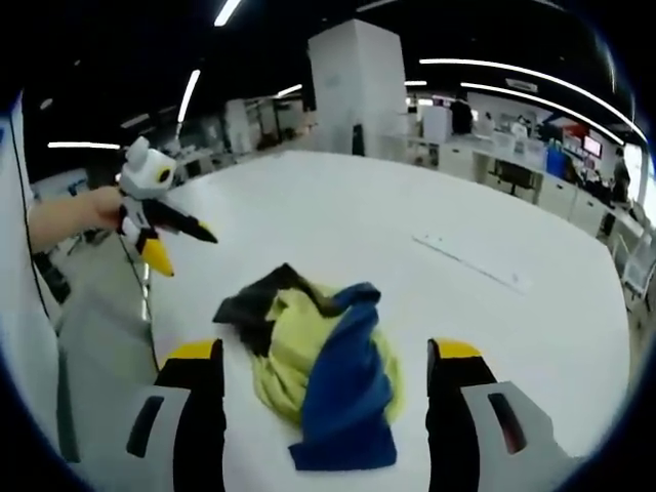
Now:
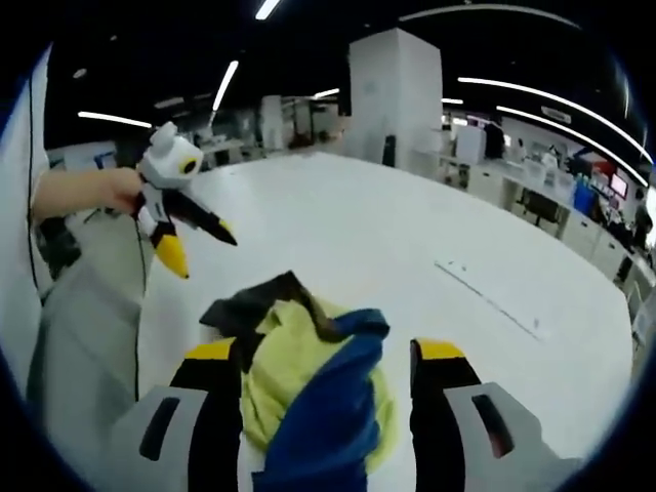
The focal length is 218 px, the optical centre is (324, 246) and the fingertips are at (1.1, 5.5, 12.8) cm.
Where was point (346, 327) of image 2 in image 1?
[343, 301]
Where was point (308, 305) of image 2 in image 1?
[306, 290]
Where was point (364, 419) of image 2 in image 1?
[374, 373]
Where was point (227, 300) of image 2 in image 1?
[234, 298]
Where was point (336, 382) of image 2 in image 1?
[345, 344]
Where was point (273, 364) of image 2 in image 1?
[290, 340]
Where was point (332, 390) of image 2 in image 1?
[343, 350]
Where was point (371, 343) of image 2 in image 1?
[367, 309]
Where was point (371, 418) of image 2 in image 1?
[380, 372]
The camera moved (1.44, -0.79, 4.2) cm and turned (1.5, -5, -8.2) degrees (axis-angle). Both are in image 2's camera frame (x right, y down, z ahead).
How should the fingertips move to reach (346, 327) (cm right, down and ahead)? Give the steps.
Match in image 1: (343, 301)
Lens distortion: too large to triangulate
Estimated depth ≈ 25.0 cm
Right of the camera ≈ 2.7 cm
Down from the camera ≈ 9.9 cm
From the fingertips = (right, down, depth) − fingertips = (2.7, 9.9, 25.0) − (1.1, 5.5, 12.8) = (1.6, 4.4, 12.2) cm
Between the fingers? no
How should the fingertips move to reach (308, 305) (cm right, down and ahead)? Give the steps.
Match in image 1: (306, 290)
Lens distortion: too large to triangulate
Estimated depth ≈ 31.3 cm
Right of the camera ≈ -2.4 cm
Down from the camera ≈ 8.8 cm
From the fingertips = (right, down, depth) − fingertips = (-2.4, 8.8, 31.3) − (1.1, 5.5, 12.8) = (-3.5, 3.3, 18.5) cm
Between the fingers? no
